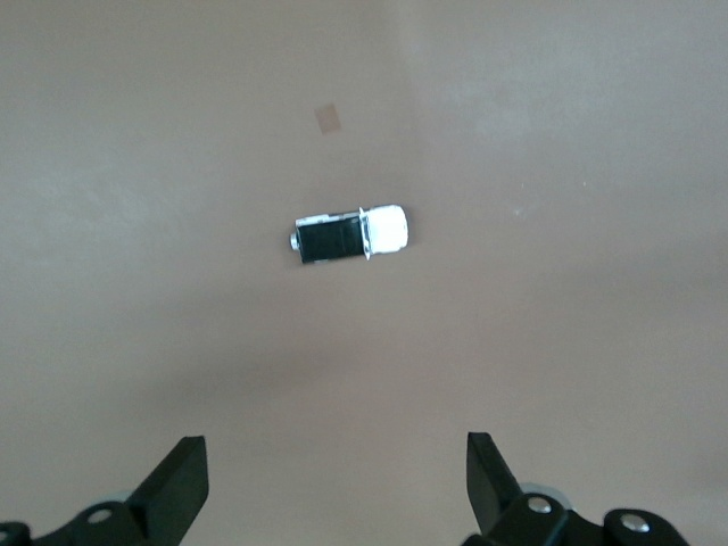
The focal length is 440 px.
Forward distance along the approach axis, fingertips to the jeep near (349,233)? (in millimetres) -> roughly 333 millimetres
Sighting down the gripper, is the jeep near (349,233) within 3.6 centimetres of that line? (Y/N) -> N
